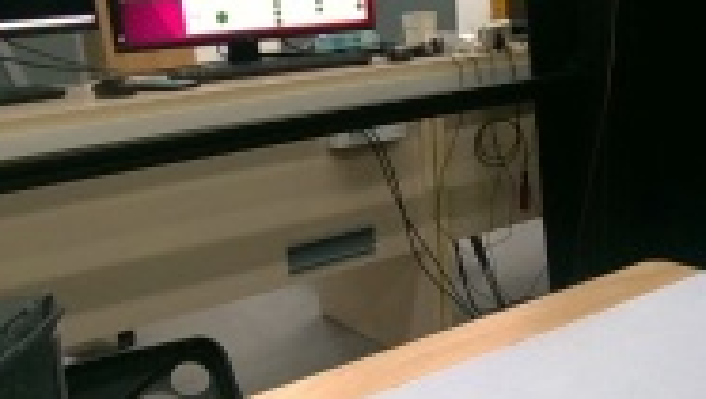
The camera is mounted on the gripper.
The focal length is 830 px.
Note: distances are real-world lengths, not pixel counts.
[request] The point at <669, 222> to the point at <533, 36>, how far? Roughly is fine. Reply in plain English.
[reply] approx 0.5 m
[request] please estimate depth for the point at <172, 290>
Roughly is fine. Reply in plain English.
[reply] I'd say 1.6 m.
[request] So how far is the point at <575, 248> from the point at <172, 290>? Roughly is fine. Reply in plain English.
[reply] Best guess: 0.8 m.
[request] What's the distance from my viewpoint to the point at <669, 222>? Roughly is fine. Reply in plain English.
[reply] Close to 1.7 m.
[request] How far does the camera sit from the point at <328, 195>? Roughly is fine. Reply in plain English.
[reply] Roughly 1.7 m from the viewpoint.
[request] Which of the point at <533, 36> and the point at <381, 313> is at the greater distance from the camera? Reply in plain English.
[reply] It would be the point at <381, 313>.
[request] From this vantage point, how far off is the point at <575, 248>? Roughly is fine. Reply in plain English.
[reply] Approximately 1.7 m.
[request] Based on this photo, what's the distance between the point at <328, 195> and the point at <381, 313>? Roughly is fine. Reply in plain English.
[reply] That's roughly 0.5 m.
